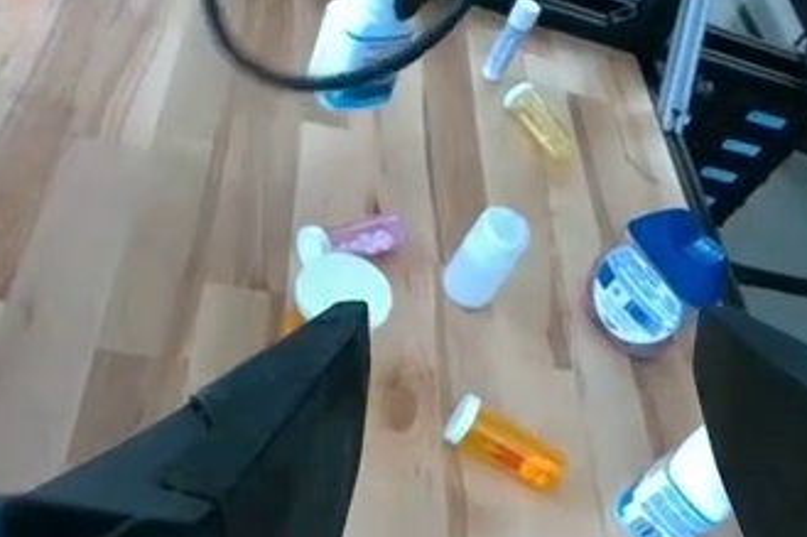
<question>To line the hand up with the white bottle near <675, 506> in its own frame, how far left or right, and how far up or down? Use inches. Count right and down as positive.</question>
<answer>[3.5, 8.7]</answer>
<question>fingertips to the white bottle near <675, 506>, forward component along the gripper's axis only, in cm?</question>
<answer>22.4</answer>
